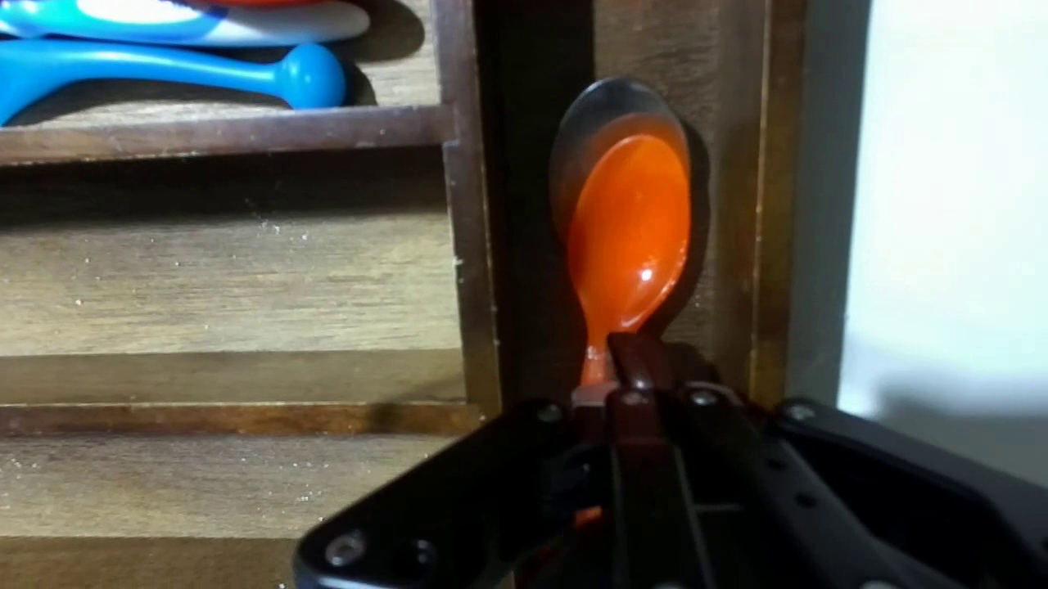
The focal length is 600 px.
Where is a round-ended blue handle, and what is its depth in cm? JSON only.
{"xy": [45, 64], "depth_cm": 16.7}
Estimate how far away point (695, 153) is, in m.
0.174
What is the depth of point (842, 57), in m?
0.170
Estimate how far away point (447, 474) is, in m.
0.101
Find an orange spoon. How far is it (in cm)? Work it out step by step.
Position in the image: (620, 168)
Edge pixels: (616, 78), (625, 331)
Size in the image = √((625 - 616)² + (331 - 78)²) = 253 px
Physical size ≈ 7.0 cm
Distance from the camera = focal length · physical size / size in the image = 600 · 7.0 / 253 = 16.6 cm
